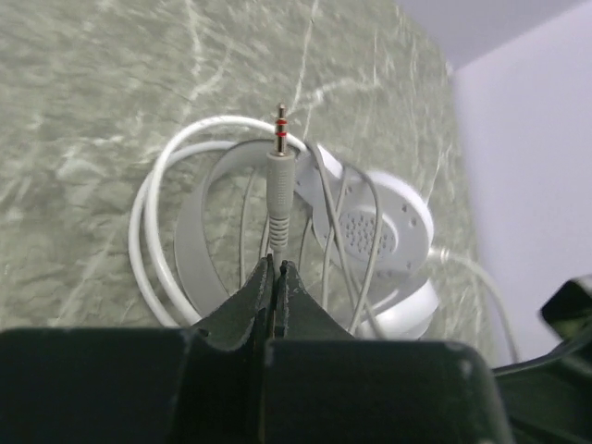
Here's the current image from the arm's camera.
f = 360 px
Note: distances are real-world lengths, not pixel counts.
**Question:** Distance between the point at (396, 255) and the point at (546, 415) please
No need to be exact.
**Answer:** 16 centimeters

**Question:** Range to the point at (546, 415)? No need to be exact.
**Answer:** 15 centimeters

**Question:** whether the point at (546, 244) is farther from the viewer than the point at (143, 262)
Answer yes or no.
**Answer:** yes

**Question:** What's the range from the camera to the point at (249, 170)? No need to be exact.
**Answer:** 29 centimeters

